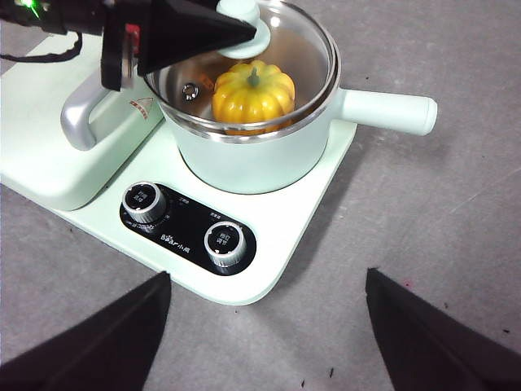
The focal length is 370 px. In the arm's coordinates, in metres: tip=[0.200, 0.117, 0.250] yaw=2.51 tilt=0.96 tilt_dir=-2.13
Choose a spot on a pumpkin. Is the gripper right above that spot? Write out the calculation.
Pumpkin: at (252, 90)
Spot straight below the gripper: (292, 378)
Gap right in the image: about -0.024 m
Gap up in the image: about 0.220 m
Image right, in the arm's axes = (cos(yaw), sin(yaw)) = (cos(2.51), sin(2.51)) = (-0.807, 0.590)
Image up, in the arm's axes = (-sin(yaw), cos(yaw)) = (-0.590, -0.807)
Move = gap right * image right + gap up * image up = -0.024 * (-0.807, 0.590) + 0.220 * (-0.590, -0.807) = (-0.110, -0.192) m
New position = tip + move = (0.200, 0.117) + (-0.110, -0.192) = (0.090, -0.075) m
Distance to move = sqrt((-0.110)^2 + (-0.192)^2) = 0.221 m
Lined up (within 0.02 m)? 0.221 >= 0.02, so no
